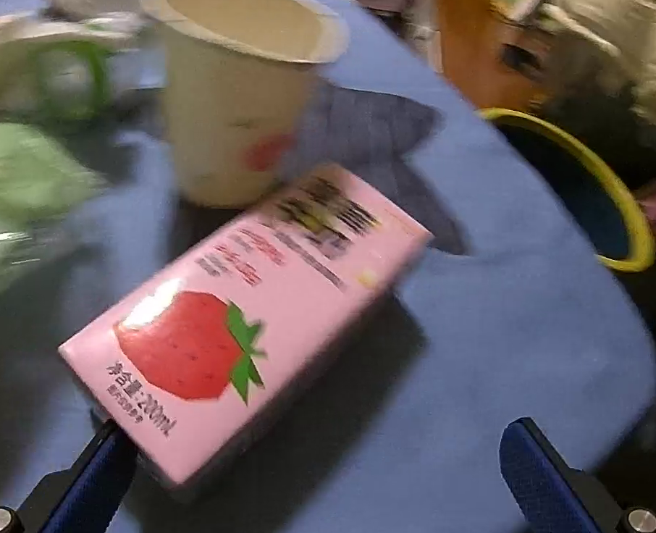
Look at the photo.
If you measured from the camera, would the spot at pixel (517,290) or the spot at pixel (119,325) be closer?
the spot at pixel (119,325)
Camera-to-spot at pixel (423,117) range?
29.5 centimetres
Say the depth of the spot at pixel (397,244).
15.1 centimetres
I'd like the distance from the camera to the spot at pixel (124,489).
9.3 centimetres
